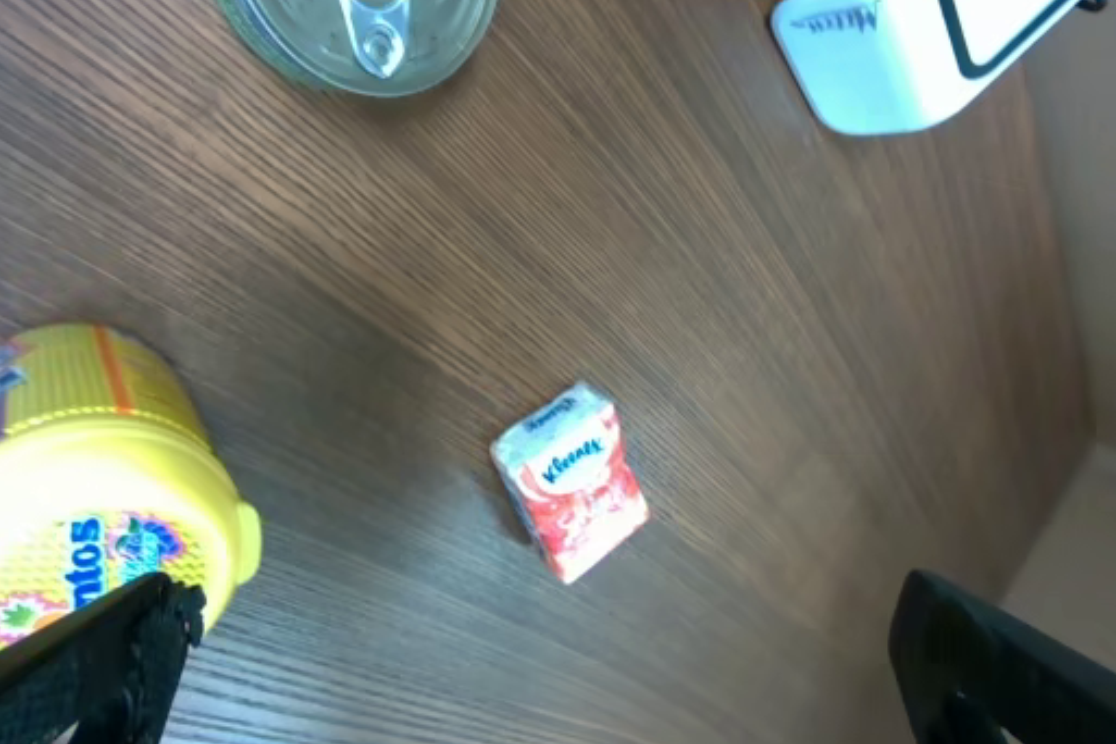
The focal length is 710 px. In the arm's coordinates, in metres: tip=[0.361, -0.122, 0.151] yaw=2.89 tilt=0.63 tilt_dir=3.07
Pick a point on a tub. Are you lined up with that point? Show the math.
Tub: at (64, 521)
Spot straight below the gripper: (233, 319)
Error right in the picture ≈ -0.051 m
Error up in the picture ≈ -0.005 m
Picture right, in the arm's axes = (cos(yaw), sin(yaw)) = (cos(2.89), sin(2.89)) = (-0.969, 0.249)
Picture up, in the arm's axes = (-sin(yaw), cos(yaw)) = (-0.249, -0.969)
Move = error right × picture right + error up × picture up = -0.051 × (-0.969, 0.249) + (-0.005) × (-0.249, -0.969) = (0.051, -0.008) m
Goal = tip + move = (0.361, -0.122) + (0.051, -0.008) = (0.412, -0.130) m
Length of the move = √(0.051² + (-0.008)²) = 0.052 m
Lined up (within 0.02 m)? 0.052 ≥ 0.02, so no
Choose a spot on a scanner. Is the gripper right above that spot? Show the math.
Scanner: at (910, 44)
Spot straight below the gripper: (233, 319)
Error right in the picture ≈ 0.261 m
Error up in the picture ≈ 0.089 m
Picture right, in the arm's axes = (cos(yaw), sin(yaw)) = (cos(2.89), sin(2.89)) = (-0.969, 0.249)
Picture up, in the arm's axes = (-sin(yaw), cos(yaw)) = (-0.249, -0.969)
Move = error right × picture right + error up × picture up = 0.261 × (-0.969, 0.249) + 0.089 × (-0.249, -0.969) = (-0.275, -0.021) m
Goal = tip + move = (0.361, -0.122) + (-0.275, -0.021) = (0.086, -0.143) m
Length of the move = √((-0.275)² + (-0.021)²) = 0.276 m
Lined up (within 0.02 m)? 0.276 ≥ 0.02, so no
